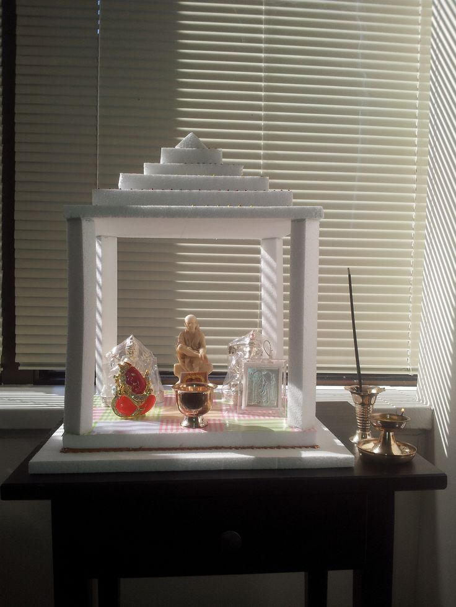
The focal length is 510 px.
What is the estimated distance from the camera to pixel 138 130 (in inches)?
58.9

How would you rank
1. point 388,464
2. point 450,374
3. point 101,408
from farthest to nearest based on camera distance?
point 450,374
point 101,408
point 388,464

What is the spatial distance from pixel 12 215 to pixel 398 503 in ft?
4.67

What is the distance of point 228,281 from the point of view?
1.55 m

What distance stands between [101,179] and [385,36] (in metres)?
0.95

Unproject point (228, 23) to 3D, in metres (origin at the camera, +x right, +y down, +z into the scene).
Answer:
(0.00, -0.82, 1.51)

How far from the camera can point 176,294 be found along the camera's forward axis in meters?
1.53

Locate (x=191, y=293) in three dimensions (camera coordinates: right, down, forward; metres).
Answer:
(-0.11, -0.03, 1.54)

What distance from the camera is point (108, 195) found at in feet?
3.23

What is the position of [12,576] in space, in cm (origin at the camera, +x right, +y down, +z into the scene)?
(-61, 77, 145)

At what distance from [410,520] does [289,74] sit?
1.38 m

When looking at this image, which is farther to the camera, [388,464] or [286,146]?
[286,146]

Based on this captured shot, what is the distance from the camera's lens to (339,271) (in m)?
1.56

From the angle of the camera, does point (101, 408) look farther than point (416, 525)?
No

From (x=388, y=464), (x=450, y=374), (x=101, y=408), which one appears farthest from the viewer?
(x=450, y=374)

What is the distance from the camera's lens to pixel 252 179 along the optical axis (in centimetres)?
104

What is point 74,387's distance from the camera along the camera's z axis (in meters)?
0.95

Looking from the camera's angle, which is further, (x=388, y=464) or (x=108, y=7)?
(x=108, y=7)

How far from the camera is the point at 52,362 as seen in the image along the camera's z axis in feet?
4.98

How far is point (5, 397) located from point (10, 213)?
1.75 feet

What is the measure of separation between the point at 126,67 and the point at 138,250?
0.53m

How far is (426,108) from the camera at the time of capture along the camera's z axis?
1.56m

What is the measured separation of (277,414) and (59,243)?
32.7 inches
